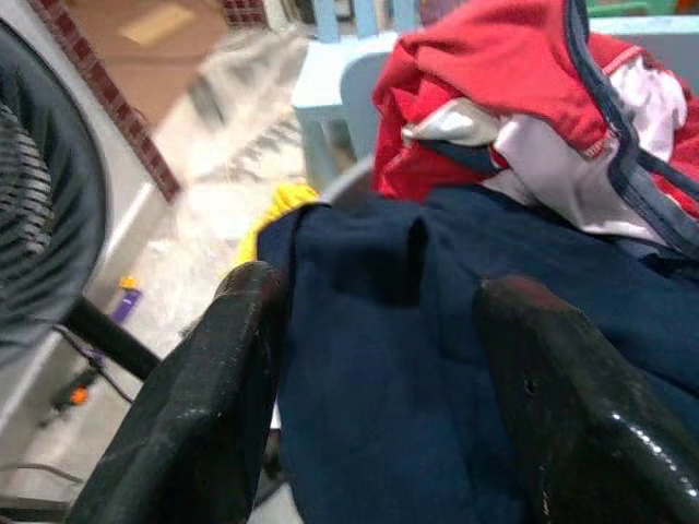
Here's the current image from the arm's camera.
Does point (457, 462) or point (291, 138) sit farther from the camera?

Point (291, 138).

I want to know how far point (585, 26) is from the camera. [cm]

Depth: 25.5 centimetres.

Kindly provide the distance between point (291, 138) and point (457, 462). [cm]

I'd say 118.5 centimetres.

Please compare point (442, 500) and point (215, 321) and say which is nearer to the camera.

Point (215, 321) is in front.

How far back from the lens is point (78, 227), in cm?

Looks like 28.6 centimetres.

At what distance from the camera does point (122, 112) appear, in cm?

99.3 centimetres or so.

